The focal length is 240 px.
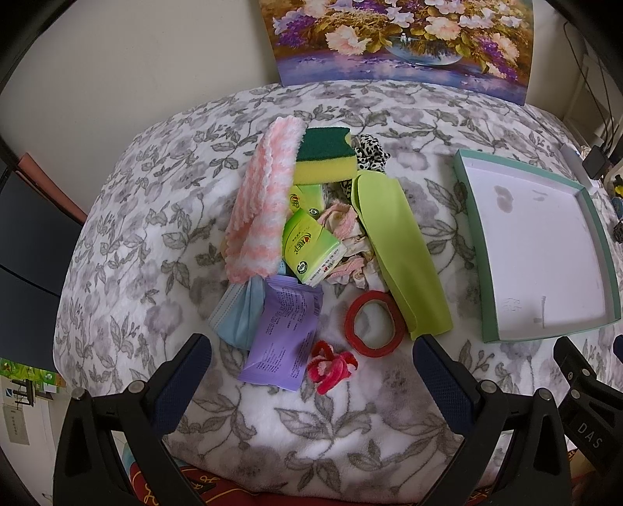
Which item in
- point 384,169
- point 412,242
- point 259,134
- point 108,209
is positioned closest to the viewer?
point 412,242

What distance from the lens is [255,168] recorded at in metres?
0.191

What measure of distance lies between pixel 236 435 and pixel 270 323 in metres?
0.128

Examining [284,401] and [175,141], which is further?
[175,141]

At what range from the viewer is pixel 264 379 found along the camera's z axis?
0.572ft

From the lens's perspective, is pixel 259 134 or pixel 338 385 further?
pixel 259 134

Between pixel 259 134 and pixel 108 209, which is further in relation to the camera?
pixel 108 209

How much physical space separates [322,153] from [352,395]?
217mm

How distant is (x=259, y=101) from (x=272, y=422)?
53.6 centimetres

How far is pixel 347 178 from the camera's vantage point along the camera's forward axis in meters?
0.210

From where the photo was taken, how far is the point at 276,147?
18.1 centimetres

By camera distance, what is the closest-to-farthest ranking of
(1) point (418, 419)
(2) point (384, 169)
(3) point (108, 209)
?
(1) point (418, 419)
(2) point (384, 169)
(3) point (108, 209)

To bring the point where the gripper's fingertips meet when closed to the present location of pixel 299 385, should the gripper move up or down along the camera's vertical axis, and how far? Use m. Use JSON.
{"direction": "down", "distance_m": 0.071}

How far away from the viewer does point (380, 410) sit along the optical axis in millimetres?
175

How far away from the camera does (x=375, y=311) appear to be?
21.1 centimetres

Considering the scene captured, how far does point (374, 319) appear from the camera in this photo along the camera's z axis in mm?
209

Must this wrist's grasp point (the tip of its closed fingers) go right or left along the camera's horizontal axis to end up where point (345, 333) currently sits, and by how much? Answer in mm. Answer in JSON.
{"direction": "right", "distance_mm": 30}

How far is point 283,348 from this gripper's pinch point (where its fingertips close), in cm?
5.9

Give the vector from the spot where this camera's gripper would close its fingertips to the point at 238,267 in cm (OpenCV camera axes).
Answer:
(-5.9, -3.4, 5.8)

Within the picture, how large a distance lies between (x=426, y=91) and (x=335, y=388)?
1.692 ft

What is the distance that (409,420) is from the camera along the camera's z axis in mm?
166

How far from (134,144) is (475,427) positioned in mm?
803

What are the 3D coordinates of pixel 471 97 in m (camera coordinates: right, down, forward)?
(0.333, -0.351, 0.314)

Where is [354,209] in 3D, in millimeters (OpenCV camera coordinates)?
(42, -55, 219)

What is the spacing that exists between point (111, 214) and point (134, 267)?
8.14 inches

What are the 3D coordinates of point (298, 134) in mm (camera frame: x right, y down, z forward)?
(-11, -116, 187)

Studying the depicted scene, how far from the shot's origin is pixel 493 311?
0.162 metres
